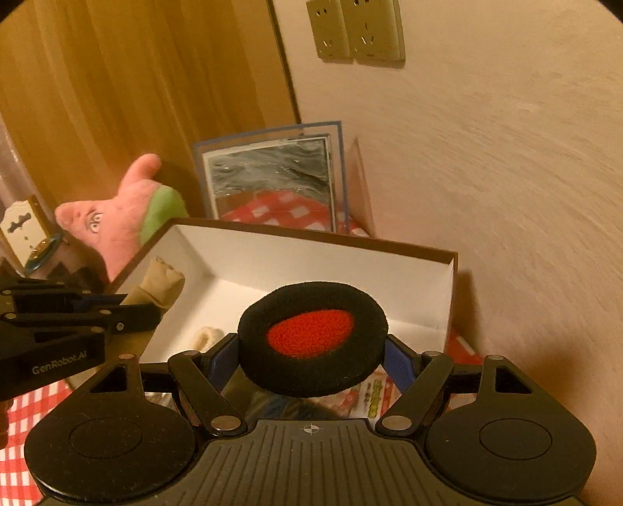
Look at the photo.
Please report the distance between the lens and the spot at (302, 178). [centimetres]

It's 35.5 cm away.

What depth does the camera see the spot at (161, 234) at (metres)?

It's 0.337 m away.

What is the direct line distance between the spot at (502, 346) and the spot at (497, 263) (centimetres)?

Just about 8.5 cm.

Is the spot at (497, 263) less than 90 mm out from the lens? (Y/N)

N.

